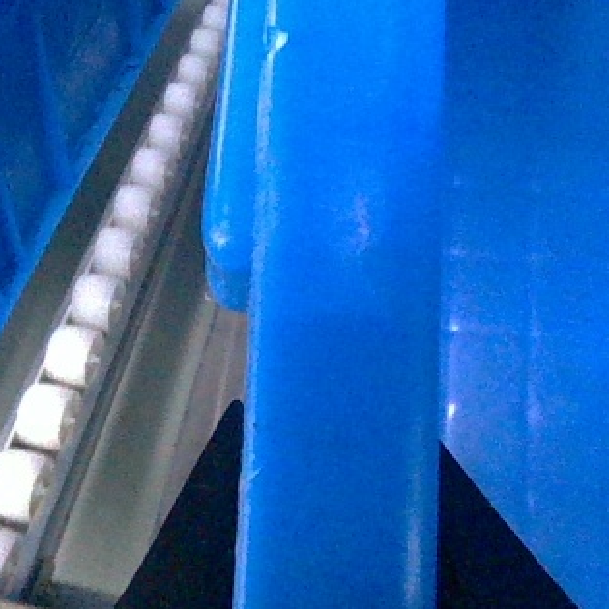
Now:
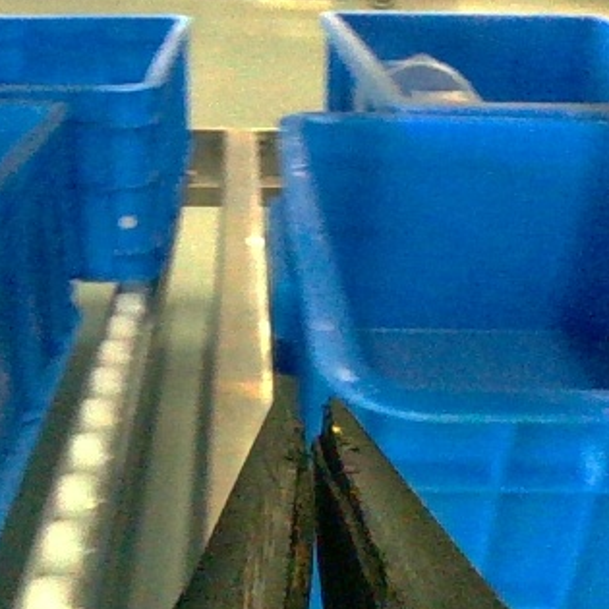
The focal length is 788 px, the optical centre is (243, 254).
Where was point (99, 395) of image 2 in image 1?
[197, 53]
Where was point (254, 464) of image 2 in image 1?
on the gripper
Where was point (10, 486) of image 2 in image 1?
[112, 115]
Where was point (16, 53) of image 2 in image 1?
out of view
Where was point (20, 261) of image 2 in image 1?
out of view
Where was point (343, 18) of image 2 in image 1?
out of view
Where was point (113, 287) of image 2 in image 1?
out of view
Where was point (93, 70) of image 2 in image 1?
out of view
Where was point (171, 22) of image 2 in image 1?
out of view
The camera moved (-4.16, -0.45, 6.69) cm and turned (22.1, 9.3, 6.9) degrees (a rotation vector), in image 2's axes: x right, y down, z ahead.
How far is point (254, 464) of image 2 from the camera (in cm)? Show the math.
Match in image 1: it moves with the camera, so can't triangulate
Depth by eye: about 8.6 cm
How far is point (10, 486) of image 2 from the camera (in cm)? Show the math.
Match in image 1: (112, 115)
Lens distortion: small
Without the rotation = (112, 115) rotated by (-22.1, -9.3, -6.9) degrees = (-26, 450)
Disparity in x = -26 - 10 = -36 px
Pixels from centre = -26 - 243 = -269 px
Depth = (focal length * move right - pixels from centre * move ahead) / disparity = (788 * (-4.16) - (-269) * 6.69) / (-36) = (-3278.08 - (-1799.61)) / (-36) = -1478.47 / (-36) = 41.1 cm
